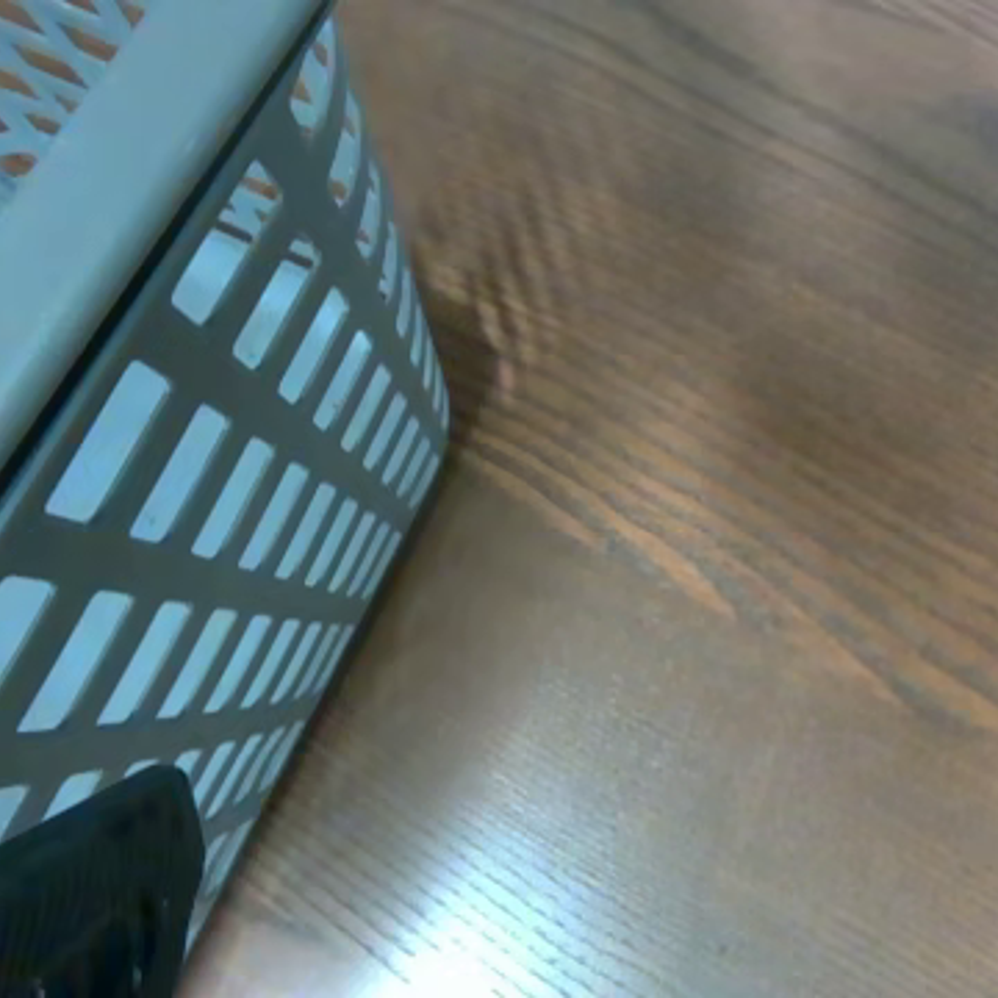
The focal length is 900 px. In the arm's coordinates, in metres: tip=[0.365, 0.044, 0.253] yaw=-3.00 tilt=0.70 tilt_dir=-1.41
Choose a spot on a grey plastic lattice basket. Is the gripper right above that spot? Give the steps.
Grey plastic lattice basket: at (145, 475)
Where the gripper would land: (628, 747)
Gap right in the picture ≈ -0.080 m
Gap up in the picture ≈ 0.050 m
Picture right, in the arm's axes = (cos(yaw), sin(yaw)) = (cos(-3.00), sin(-3.00)) = (-0.990, -0.141)
Picture up, in the arm's axes = (-sin(yaw), cos(yaw)) = (0.141, -0.990)
Move = gap right × picture right + gap up × picture up = -0.080 × (-0.990, -0.141) + 0.050 × (0.141, -0.990) = (0.086, -0.038) m
New position = tip + move = (0.365, 0.044) + (0.086, -0.038) = (0.451, 0.006) m
Distance to move = √(0.086² + (-0.038)²) = 0.094 m
Lined up (within 0.02 m)? 0.094 ≥ 0.02, so no
